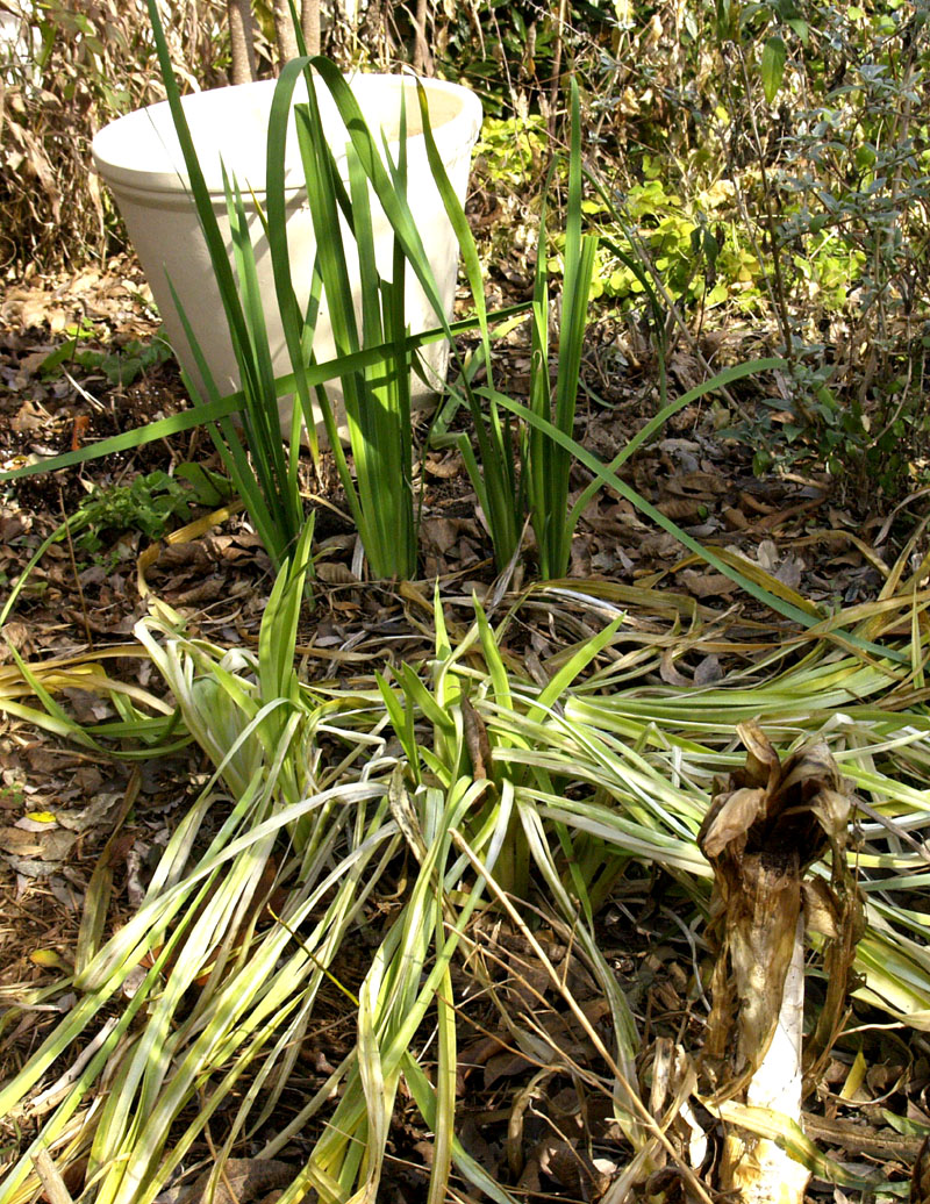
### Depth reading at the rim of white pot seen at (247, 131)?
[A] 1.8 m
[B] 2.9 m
[A] 1.8 m

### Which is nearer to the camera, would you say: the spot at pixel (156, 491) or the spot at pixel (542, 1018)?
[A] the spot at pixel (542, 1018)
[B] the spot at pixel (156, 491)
[A] the spot at pixel (542, 1018)

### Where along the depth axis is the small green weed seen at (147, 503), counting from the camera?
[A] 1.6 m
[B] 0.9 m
[A] 1.6 m

